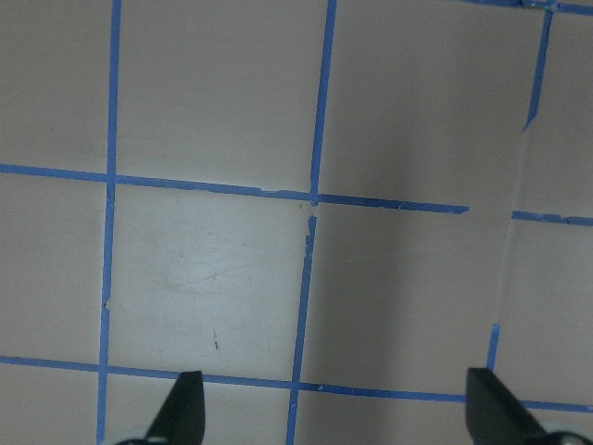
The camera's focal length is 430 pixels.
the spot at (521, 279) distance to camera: 21 inches
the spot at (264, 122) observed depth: 20 inches
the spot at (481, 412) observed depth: 5 inches
